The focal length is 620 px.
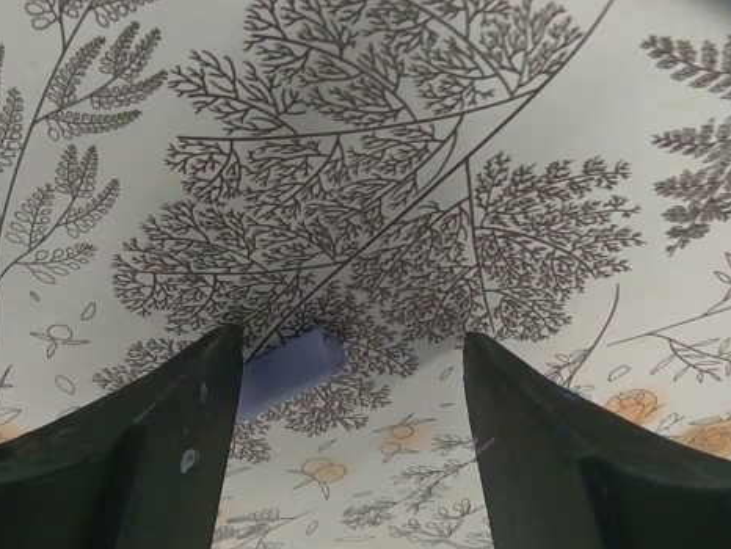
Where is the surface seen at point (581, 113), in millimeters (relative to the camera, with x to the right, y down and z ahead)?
(41, -30, 116)

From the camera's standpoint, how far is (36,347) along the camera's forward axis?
0.15m

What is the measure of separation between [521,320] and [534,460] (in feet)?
0.22

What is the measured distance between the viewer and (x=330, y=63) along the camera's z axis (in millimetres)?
105

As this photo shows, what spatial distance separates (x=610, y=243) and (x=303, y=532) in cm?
15.0

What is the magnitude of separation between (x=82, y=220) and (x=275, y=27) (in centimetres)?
5.7

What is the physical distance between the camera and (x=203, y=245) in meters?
0.13

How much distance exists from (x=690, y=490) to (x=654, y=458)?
28 millimetres

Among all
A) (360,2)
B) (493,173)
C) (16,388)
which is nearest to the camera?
(360,2)

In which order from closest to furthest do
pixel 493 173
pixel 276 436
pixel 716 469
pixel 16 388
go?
pixel 716 469, pixel 493 173, pixel 16 388, pixel 276 436

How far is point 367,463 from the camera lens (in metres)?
0.19

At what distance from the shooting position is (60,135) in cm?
11.0

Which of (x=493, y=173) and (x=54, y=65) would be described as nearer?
(x=54, y=65)

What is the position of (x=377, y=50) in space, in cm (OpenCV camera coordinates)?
(0.2, -3.8, 10.5)

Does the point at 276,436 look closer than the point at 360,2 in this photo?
No

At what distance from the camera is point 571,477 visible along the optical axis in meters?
0.07

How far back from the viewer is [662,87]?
0.371ft

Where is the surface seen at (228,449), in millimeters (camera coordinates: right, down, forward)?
(-30, 38, 133)

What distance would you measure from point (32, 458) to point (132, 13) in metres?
0.07

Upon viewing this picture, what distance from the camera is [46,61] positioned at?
10.1cm

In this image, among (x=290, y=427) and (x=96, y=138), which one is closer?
(x=96, y=138)

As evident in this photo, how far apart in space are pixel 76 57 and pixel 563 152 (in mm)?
91

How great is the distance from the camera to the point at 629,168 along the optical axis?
0.12 metres
